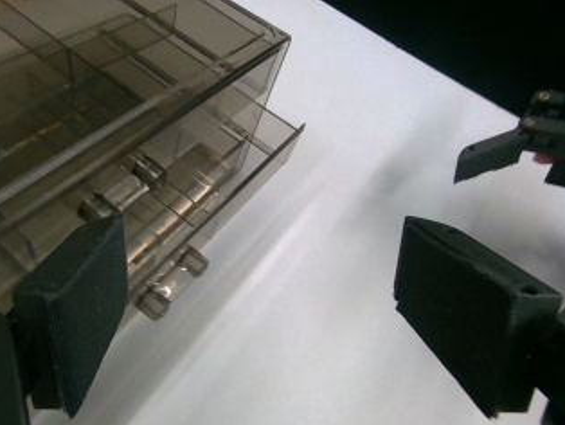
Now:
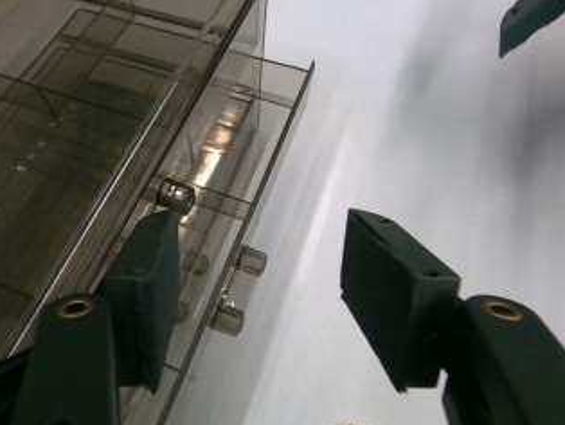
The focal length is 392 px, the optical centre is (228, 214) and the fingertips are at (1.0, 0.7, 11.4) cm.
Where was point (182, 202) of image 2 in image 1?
[154, 179]
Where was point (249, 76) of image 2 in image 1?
[247, 119]
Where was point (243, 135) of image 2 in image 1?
[223, 171]
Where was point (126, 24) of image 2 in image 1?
[160, 38]
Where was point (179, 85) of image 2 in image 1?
[171, 96]
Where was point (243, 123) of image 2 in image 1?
[227, 158]
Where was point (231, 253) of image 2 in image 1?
[176, 248]
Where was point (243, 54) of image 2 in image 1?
[246, 96]
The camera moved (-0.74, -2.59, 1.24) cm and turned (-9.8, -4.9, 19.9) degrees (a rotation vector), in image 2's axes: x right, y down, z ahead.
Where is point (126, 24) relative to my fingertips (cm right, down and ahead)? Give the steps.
Same point in image 1: (160, 38)
Lens distortion: small
Corrected for the turn = (160, 38) rotated by (9.8, 4.9, -19.9) degrees = (117, -13)
Disparity in y = -13 − 24 = -37 px
Pixels from centre = -13 − 214 = -227 px
Depth = (focal length × move down − pixels from centre × move ahead) / disparity = (392 × (-2.59) − (-227) × 1.24) / (-37) = (-1015.28 − (-281.48)) / (-37) = -733.8 / (-37) = 19.8 cm
Right of the camera = (x − centre x) × depth / focal length = (126 − 228) × 19.8 / 392 = -5.2 cm
Down from the camera = (y − centre y) × depth / focal length = (24 − 214) × 19.8 / 392 = -9.6 cm
From the fingertips = (right, down, depth) − fingertips = (-5.2, -9.6, 19.8) − (1.0, 0.7, 11.4) = (-6.2, -10.3, 8.4) cm
If I closed now, would that point be between the fingertips? no
